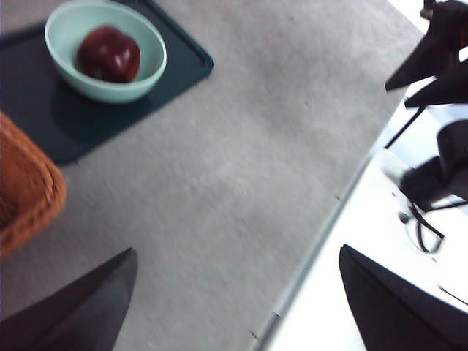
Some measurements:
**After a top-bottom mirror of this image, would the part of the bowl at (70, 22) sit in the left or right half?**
Left

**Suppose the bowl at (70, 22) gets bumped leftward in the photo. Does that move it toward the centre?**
No

